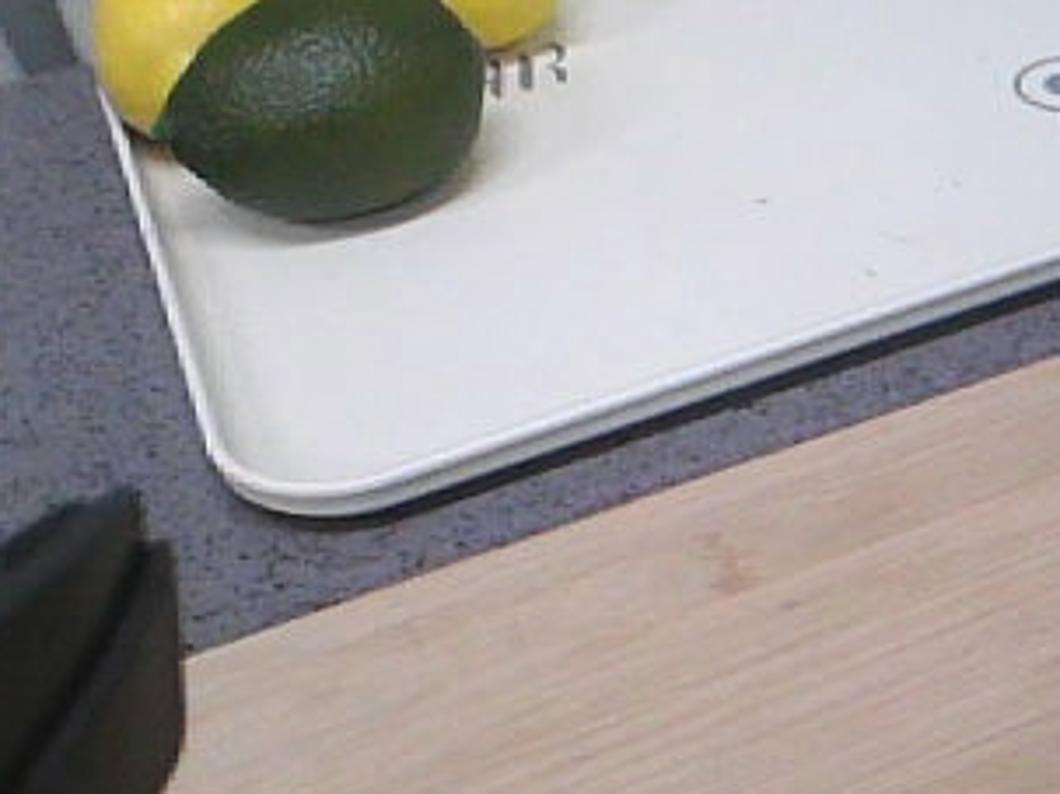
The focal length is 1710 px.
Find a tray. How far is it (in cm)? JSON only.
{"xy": [851, 106], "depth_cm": 52.4}
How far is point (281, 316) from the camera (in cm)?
44.5
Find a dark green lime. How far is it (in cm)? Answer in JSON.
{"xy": [330, 103], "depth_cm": 44.6}
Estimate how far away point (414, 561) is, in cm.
36.7
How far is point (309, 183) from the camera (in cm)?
45.5
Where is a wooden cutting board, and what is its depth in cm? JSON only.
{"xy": [865, 771], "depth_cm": 29.4}
